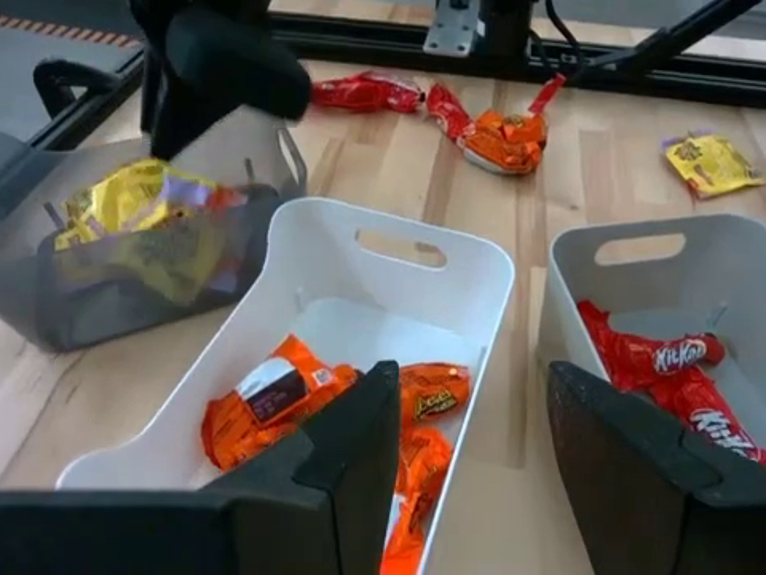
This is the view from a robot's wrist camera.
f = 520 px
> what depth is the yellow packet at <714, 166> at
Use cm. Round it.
46
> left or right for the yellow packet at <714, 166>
right
